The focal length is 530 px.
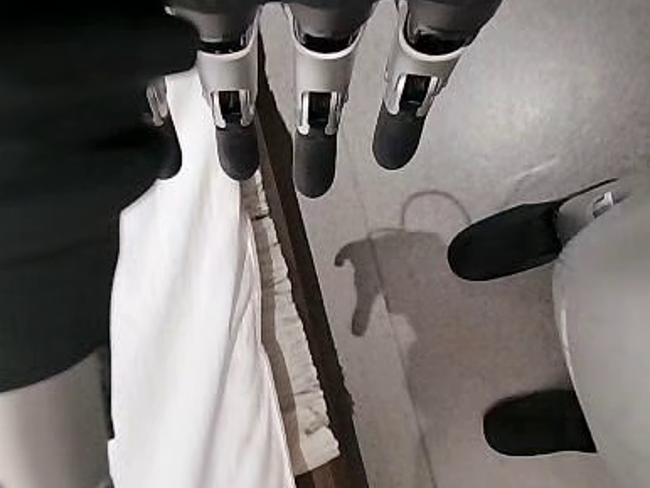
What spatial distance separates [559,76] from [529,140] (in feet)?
0.241

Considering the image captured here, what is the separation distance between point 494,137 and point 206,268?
0.443 meters

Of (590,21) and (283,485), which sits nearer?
(283,485)

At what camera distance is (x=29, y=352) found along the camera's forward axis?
56mm

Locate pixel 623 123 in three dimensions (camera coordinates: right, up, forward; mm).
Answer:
(325, 128, 669)

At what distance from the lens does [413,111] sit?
166mm

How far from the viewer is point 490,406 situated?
65.5 centimetres

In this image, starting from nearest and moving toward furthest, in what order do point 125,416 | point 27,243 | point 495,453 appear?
point 27,243
point 125,416
point 495,453

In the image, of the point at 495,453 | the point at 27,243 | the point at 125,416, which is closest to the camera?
the point at 27,243

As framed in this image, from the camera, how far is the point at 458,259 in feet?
2.148

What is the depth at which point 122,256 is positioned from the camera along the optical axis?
0.323 m

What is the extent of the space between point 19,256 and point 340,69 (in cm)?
12.8

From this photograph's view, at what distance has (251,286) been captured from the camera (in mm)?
368

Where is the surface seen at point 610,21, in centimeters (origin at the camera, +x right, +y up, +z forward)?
(30.4, 23.8, 66.9)

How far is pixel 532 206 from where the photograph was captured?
2.136 ft

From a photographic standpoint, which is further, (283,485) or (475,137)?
(475,137)

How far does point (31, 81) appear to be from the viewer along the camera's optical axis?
4.7 centimetres

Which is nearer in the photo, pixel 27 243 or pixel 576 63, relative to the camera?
pixel 27 243

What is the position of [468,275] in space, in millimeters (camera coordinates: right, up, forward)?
(165, -39, 654)

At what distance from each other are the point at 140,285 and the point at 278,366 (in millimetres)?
136

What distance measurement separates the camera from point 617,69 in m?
0.669

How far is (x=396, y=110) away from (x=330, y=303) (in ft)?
1.676

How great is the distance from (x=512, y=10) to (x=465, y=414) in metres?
0.463
